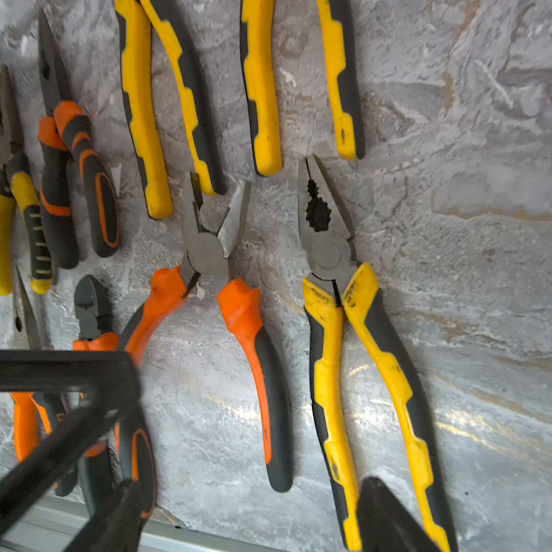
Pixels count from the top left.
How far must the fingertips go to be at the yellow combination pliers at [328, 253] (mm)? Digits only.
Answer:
104
